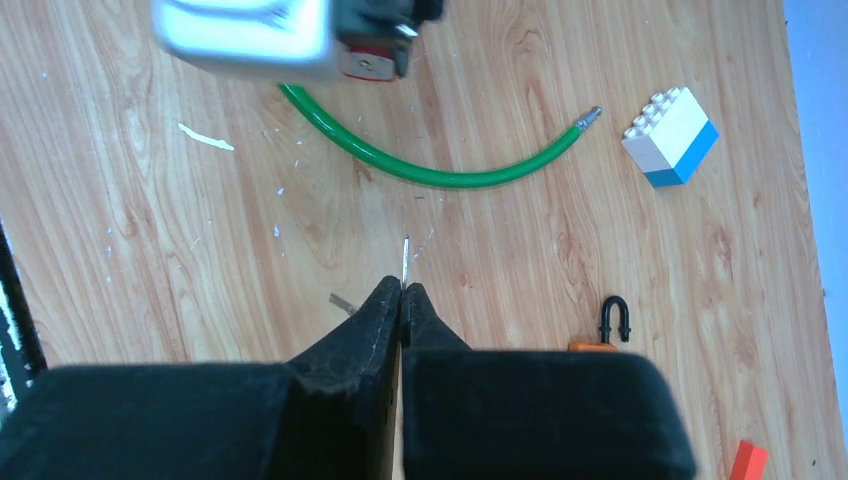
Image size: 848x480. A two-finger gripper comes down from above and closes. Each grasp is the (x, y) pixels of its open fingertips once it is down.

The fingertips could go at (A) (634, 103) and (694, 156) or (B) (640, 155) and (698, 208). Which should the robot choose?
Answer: A

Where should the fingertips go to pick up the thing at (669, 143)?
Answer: [[634, 110], [671, 188]]

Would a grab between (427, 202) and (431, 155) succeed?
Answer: Yes

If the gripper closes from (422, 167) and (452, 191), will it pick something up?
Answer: No

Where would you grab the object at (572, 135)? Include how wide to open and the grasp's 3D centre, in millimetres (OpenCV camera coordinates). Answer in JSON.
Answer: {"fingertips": [[462, 160], [464, 202]], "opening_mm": 32, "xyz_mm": [34, -42, 326]}

